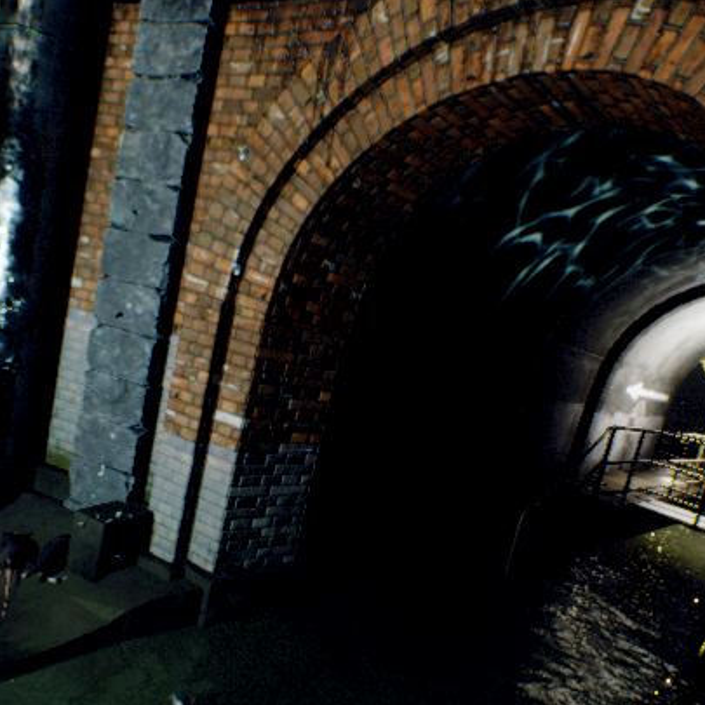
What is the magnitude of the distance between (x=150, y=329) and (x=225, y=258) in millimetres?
862

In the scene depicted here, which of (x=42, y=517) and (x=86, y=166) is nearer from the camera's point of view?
(x=42, y=517)

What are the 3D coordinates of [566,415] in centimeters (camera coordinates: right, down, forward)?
(374, 115, 973)

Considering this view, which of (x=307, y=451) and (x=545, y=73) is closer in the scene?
(x=545, y=73)

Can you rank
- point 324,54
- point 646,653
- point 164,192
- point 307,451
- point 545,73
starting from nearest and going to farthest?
point 545,73, point 324,54, point 164,192, point 307,451, point 646,653

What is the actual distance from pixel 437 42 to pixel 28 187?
126 inches

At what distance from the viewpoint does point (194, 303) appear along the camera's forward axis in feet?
14.3

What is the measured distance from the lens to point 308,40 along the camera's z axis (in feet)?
13.5

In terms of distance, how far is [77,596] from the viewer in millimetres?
3853

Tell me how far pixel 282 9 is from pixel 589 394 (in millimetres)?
8201

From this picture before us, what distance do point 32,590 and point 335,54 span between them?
13.9ft

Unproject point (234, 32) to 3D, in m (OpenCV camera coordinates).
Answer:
(-0.89, -2.36, 4.47)

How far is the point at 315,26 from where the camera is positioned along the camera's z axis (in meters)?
4.11

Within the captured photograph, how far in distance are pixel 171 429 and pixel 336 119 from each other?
258 cm

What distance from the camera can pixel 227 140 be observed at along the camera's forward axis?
14.6ft

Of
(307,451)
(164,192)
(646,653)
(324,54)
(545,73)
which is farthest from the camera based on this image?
(646,653)

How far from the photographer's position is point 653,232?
23.4 ft

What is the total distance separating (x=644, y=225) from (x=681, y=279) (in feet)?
8.22

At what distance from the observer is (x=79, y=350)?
4.95 m

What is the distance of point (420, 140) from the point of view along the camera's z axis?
383cm

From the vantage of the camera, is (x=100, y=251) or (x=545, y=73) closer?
(x=545, y=73)

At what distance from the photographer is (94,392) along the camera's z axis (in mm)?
4623

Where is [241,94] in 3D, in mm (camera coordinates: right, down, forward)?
(-839, -1892, 4407)
